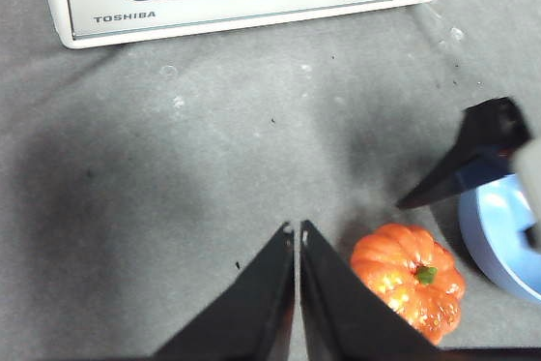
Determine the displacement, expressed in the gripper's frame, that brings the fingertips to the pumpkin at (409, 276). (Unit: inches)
2.8 inches to the right; 4.8 inches down; 5.2 inches forward
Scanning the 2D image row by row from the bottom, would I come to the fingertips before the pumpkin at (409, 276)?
No
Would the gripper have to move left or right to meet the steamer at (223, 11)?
Left
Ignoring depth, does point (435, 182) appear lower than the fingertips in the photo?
No
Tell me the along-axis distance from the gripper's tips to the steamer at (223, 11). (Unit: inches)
10.2 inches
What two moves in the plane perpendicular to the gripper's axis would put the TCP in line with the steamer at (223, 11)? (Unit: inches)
2.4 inches to the left; 1.4 inches up
